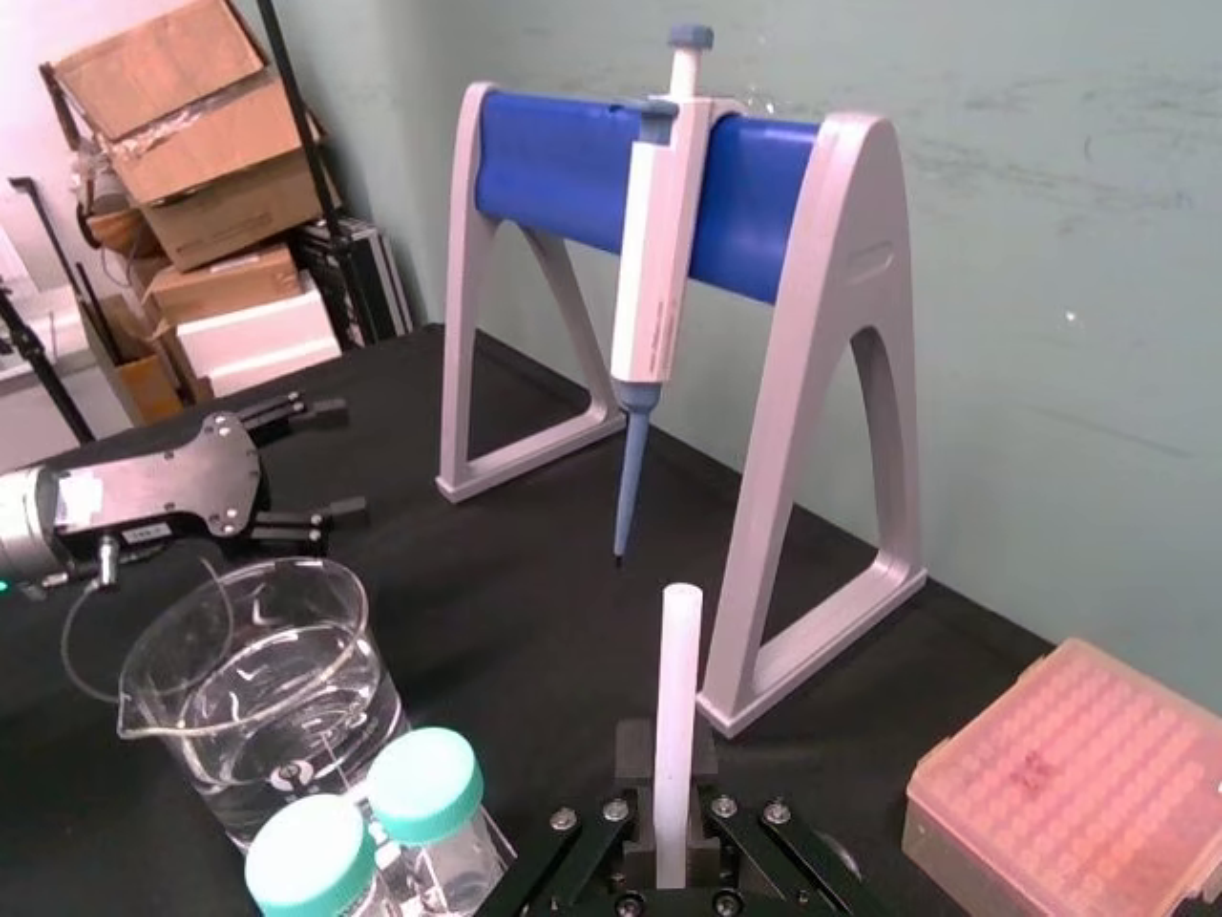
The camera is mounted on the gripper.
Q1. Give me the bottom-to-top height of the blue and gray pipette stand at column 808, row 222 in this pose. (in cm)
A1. 26.6

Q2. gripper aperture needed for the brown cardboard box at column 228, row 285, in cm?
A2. 10.7

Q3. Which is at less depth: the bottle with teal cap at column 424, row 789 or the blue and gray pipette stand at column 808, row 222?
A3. bottle with teal cap

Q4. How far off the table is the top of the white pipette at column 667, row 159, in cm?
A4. 29.1

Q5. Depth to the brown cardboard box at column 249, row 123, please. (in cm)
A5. 151.7

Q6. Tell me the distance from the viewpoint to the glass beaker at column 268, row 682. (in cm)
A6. 32.1

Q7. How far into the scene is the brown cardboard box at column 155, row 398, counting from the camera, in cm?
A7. 200.1

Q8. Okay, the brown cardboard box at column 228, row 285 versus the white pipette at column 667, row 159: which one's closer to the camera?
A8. white pipette

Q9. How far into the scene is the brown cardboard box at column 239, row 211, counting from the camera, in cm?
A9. 160.3

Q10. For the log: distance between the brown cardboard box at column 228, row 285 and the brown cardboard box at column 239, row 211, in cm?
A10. 16.8

